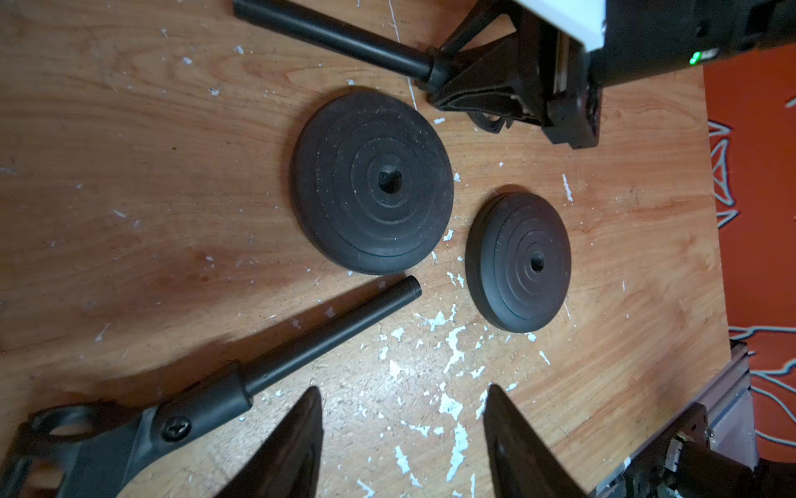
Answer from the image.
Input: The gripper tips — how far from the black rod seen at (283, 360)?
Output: About 8.4 cm
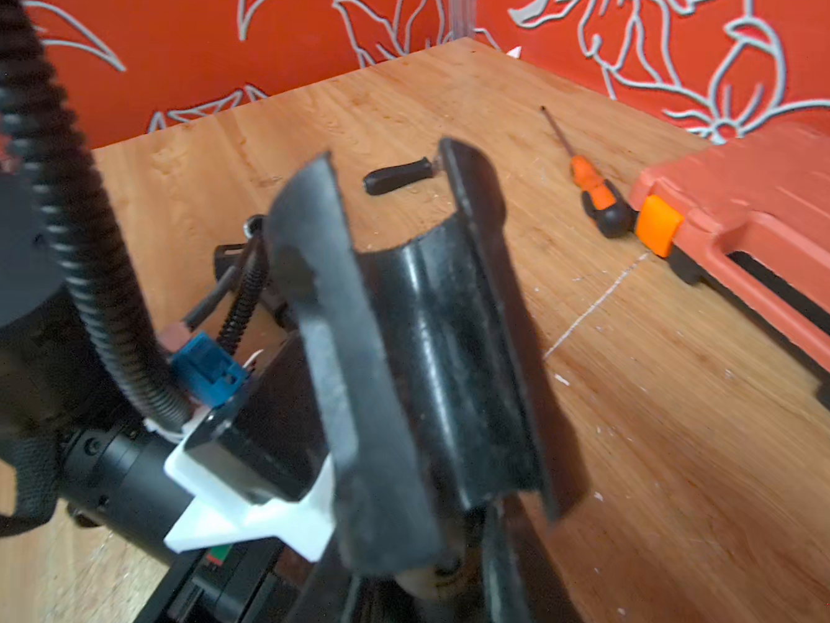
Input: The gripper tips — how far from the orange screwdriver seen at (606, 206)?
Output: About 32.3 cm
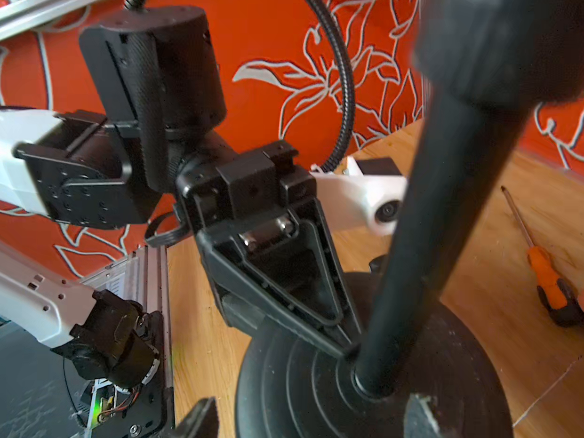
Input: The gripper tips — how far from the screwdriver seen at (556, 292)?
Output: About 40.6 cm
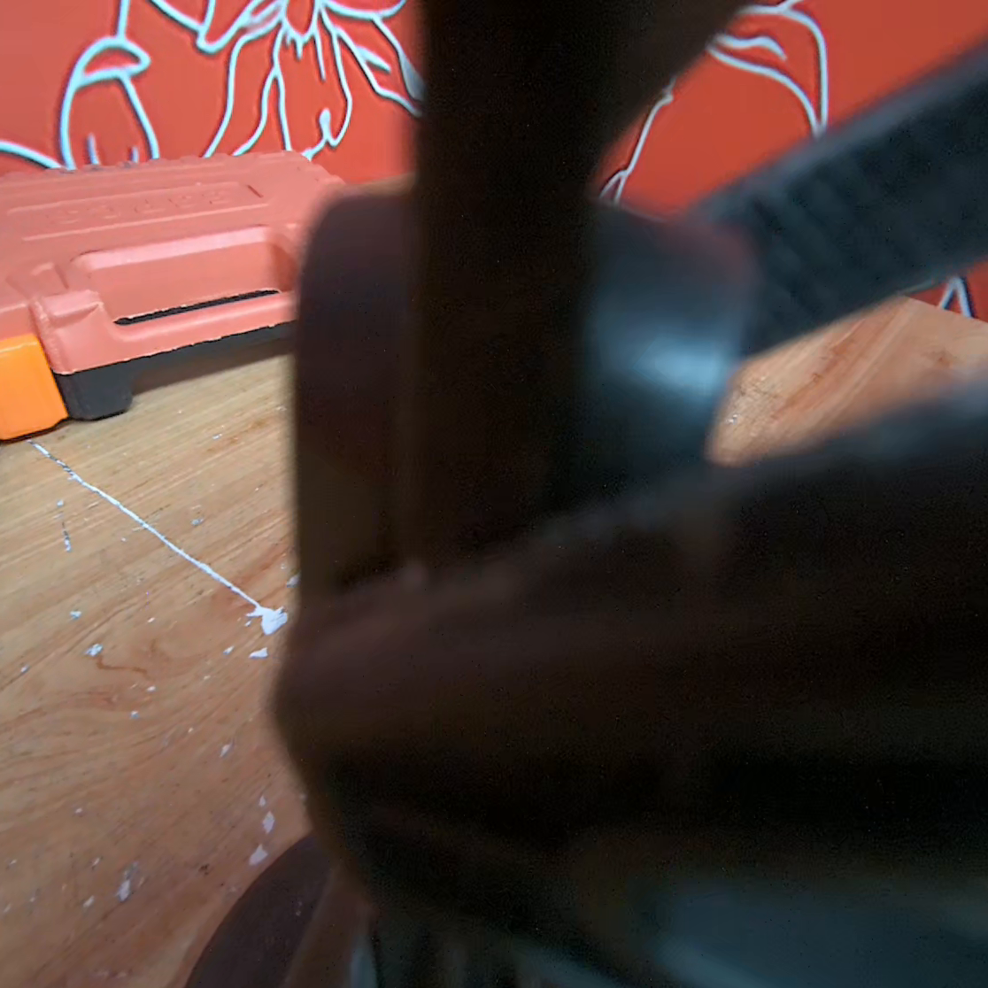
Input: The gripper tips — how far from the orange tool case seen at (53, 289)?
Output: About 27.8 cm
